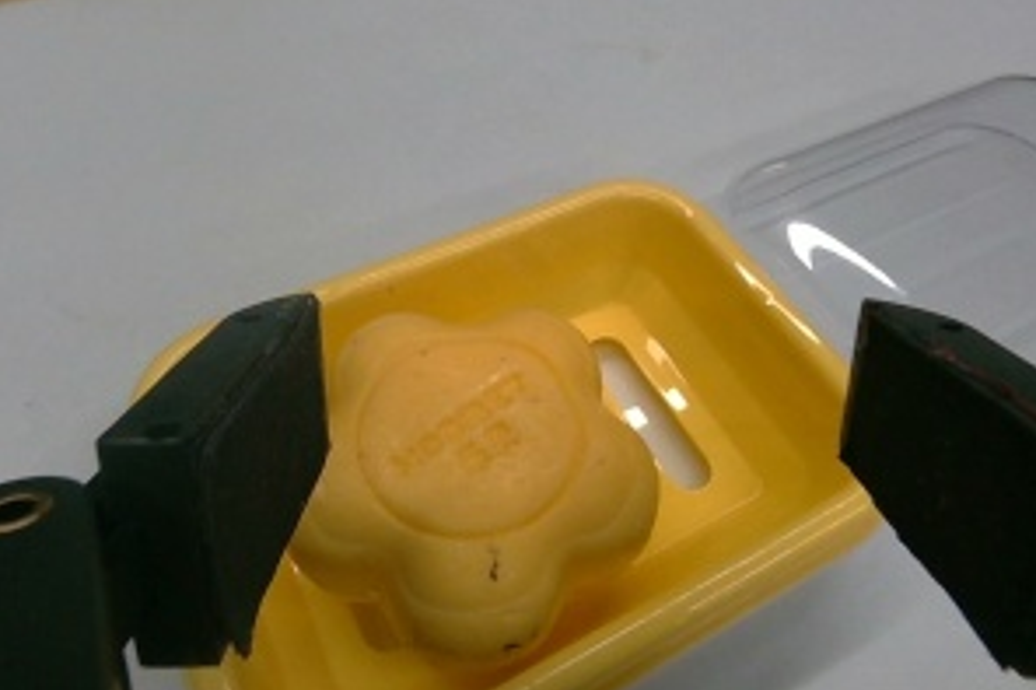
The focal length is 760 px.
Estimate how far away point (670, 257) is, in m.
0.180
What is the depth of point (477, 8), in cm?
28.3
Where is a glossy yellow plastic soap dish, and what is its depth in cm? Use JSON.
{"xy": [747, 362], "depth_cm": 16.7}
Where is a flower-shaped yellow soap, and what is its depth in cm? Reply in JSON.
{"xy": [477, 474], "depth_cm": 12.3}
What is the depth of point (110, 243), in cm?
20.8
